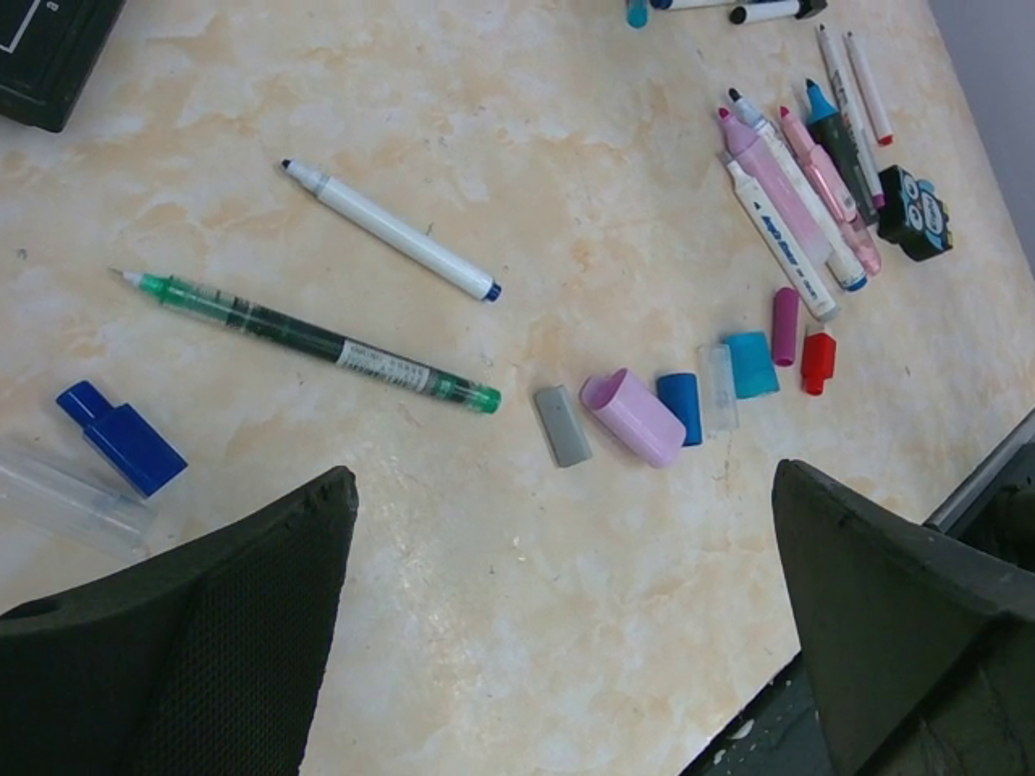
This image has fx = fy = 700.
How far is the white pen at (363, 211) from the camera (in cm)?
23.7
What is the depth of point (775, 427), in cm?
35.5
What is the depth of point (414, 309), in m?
0.248
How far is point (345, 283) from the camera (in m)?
0.234
